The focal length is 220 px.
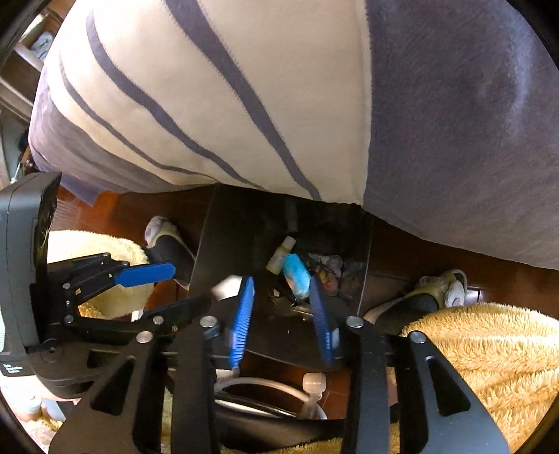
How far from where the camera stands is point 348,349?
0.07 meters

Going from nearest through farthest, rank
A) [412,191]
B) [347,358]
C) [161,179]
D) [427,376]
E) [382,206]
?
[427,376] → [347,358] → [412,191] → [382,206] → [161,179]

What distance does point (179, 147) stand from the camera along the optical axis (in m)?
0.12

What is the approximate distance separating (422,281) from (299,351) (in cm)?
27.6

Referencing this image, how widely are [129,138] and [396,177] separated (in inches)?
6.33

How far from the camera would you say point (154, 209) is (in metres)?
0.57

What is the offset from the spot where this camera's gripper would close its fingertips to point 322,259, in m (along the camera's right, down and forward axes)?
(0.084, 0.020, 0.275)

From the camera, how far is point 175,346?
6.5cm

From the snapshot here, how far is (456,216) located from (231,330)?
0.14 metres

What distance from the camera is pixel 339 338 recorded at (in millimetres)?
73

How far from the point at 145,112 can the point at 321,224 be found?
1.217ft

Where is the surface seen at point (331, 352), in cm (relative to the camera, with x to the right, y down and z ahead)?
(1.9, 4.5, 6.8)

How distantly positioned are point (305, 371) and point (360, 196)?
0.39m

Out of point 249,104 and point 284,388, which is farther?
point 284,388

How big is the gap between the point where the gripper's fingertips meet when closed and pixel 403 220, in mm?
110

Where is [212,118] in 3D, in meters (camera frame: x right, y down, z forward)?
(-0.030, -0.050, 0.085)

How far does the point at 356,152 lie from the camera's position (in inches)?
3.41

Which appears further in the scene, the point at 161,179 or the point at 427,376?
the point at 161,179

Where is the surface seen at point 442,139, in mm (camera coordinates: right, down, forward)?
(53, -29, 50)

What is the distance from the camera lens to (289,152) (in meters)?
0.10

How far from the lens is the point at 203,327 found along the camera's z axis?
73 mm

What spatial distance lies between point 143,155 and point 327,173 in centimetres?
13.5

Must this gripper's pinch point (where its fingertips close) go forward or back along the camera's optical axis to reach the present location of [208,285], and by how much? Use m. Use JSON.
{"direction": "forward", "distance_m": 0.130}

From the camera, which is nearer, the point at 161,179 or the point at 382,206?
the point at 382,206

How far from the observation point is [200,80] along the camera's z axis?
0.06m

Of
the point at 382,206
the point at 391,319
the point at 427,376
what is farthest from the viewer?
the point at 391,319

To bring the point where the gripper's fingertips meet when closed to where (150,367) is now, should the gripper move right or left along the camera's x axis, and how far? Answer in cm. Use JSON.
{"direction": "left", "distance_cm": 4.3}
